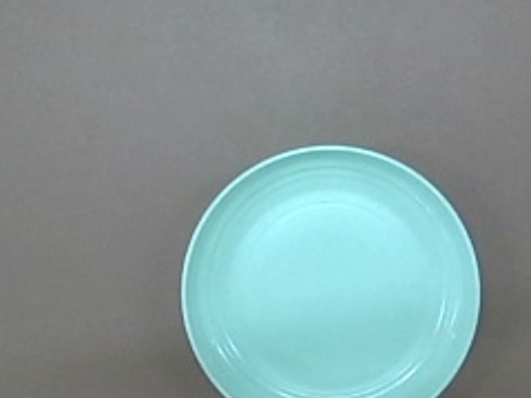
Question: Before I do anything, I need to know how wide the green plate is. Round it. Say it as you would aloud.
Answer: twenty centimetres

